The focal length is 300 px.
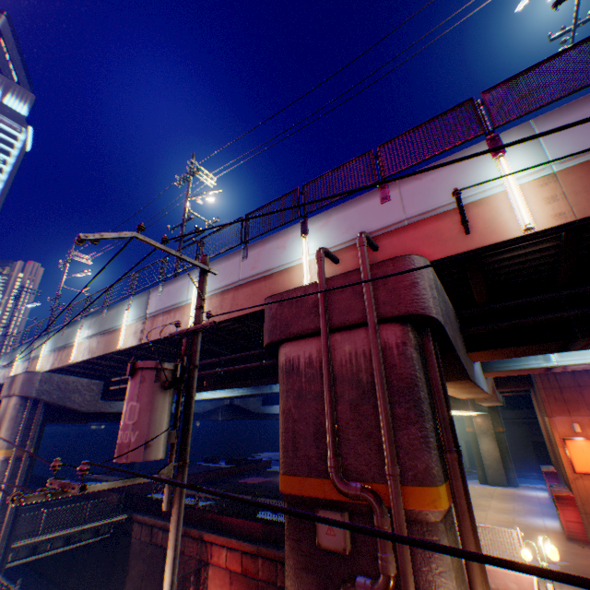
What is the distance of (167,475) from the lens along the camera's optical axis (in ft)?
17.5

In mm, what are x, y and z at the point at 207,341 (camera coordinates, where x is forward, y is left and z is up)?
(13109, 3871, -2069)

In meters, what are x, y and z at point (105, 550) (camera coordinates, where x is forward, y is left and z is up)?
(22.42, 14.40, -19.44)

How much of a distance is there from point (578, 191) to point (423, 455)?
18.2ft

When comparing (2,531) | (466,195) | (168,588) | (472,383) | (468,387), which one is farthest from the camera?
(2,531)

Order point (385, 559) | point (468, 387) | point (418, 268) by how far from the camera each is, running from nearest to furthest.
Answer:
1. point (418, 268)
2. point (385, 559)
3. point (468, 387)

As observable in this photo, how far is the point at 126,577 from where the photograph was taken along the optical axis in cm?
2033

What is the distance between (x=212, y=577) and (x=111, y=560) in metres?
11.0

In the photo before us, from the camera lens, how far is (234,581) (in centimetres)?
1575

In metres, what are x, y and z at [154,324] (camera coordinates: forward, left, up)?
(12.45, 5.93, -1.26)

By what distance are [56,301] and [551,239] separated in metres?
29.3

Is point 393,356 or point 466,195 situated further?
point 466,195

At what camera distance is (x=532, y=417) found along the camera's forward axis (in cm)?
3538

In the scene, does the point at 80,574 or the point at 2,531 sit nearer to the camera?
the point at 2,531

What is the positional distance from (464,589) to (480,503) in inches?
885

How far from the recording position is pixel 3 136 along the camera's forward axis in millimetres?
52438

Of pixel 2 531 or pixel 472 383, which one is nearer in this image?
pixel 472 383

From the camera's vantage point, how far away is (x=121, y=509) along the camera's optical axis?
21.7 metres

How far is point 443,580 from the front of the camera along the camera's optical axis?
439 cm

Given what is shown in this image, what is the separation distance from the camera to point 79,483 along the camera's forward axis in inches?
156

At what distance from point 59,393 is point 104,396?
251 centimetres

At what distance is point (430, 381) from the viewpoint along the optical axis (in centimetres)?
563

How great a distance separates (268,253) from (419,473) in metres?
7.10
